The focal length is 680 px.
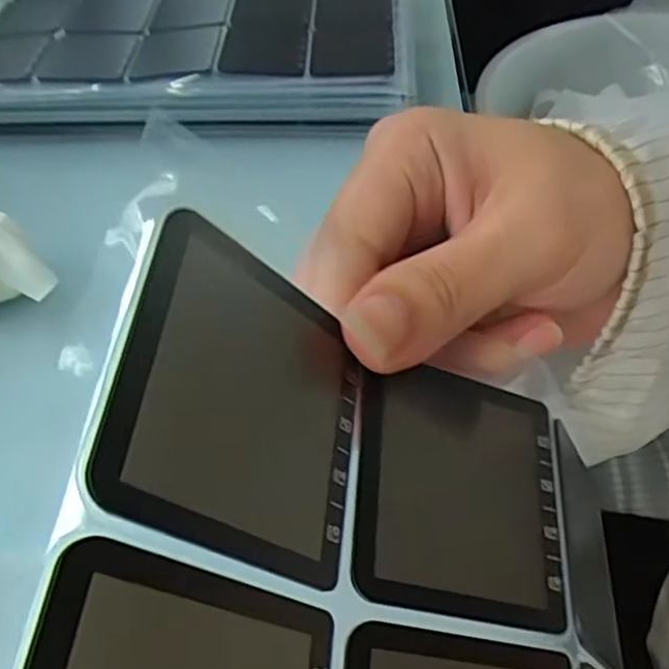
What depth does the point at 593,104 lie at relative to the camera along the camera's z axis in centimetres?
94.5

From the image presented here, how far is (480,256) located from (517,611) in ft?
0.252

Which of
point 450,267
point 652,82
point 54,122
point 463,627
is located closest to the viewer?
point 463,627

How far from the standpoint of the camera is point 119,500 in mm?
95

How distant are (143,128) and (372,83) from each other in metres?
0.137

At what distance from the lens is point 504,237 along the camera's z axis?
15.4 centimetres

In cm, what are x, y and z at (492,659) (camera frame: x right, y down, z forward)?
(3.0, 6.2, 12.3)

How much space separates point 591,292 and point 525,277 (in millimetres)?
25

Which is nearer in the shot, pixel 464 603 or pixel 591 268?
pixel 464 603

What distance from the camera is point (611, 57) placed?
36.77 inches

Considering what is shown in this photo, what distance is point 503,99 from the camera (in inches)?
36.51

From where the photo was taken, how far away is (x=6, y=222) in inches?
12.91

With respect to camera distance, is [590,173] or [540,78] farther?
[540,78]

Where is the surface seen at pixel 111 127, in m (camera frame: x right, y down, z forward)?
(-0.129, -0.119, 0.423)

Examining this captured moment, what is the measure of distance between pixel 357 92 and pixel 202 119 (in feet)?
0.301

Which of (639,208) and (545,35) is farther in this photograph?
(545,35)

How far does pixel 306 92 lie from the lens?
1.317 ft

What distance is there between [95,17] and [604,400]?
0.468 m

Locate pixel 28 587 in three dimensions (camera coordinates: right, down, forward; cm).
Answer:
(-53.4, 44.7, 119.5)

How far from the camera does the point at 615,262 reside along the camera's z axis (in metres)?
0.167

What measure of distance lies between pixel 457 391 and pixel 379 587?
0.175ft

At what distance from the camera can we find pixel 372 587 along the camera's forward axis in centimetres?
12.2

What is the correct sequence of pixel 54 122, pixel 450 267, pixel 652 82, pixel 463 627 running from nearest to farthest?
pixel 463 627, pixel 450 267, pixel 54 122, pixel 652 82
